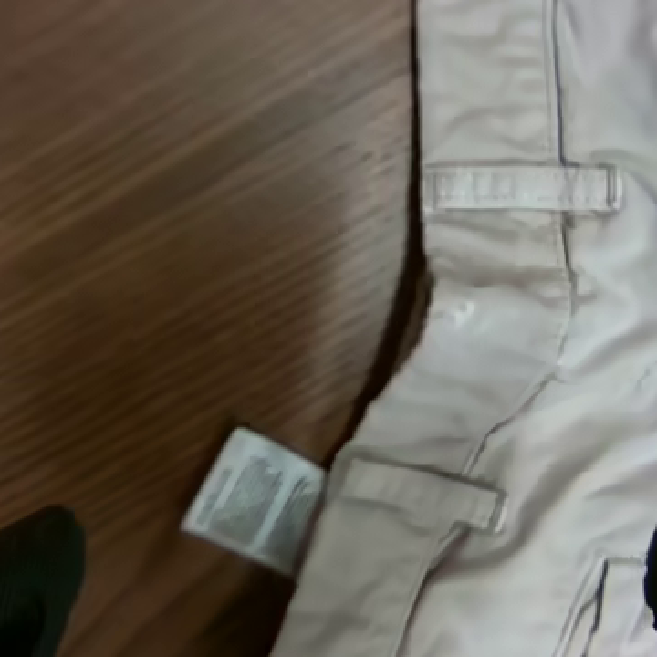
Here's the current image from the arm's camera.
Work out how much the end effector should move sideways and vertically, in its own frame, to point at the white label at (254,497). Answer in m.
0.04 to the left / 0.06 down
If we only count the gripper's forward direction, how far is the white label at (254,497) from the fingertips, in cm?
8
